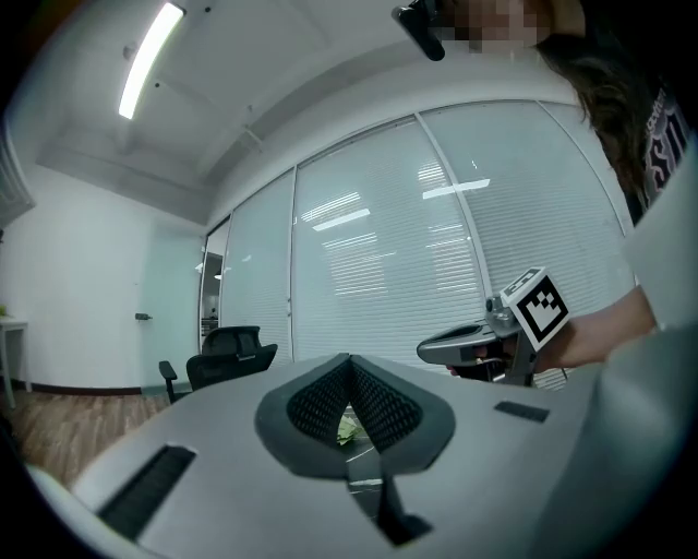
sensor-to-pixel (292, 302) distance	105.6 centimetres.
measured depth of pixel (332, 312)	92.4 centimetres.
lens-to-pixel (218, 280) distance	221.7 centimetres.
